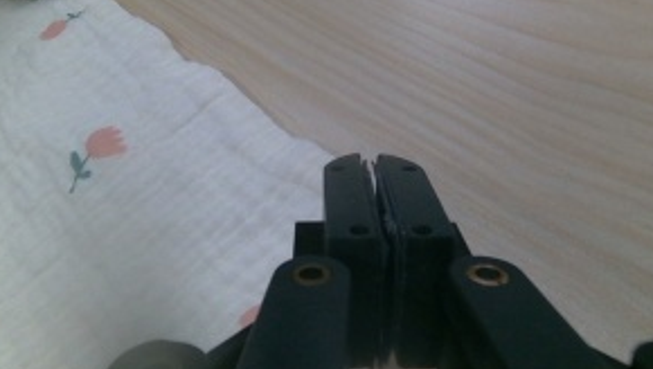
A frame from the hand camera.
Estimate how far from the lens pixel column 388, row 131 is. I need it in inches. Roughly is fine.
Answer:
Approximately 6 inches.
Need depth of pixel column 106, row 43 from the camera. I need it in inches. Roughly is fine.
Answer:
Approximately 9 inches.
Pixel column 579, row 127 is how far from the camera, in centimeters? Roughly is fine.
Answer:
Approximately 15 centimeters.
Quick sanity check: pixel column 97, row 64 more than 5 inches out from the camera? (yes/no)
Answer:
Yes.
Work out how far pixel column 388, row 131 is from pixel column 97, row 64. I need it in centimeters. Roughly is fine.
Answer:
Approximately 14 centimeters.
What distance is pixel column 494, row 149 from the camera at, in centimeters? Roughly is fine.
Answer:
Approximately 15 centimeters.
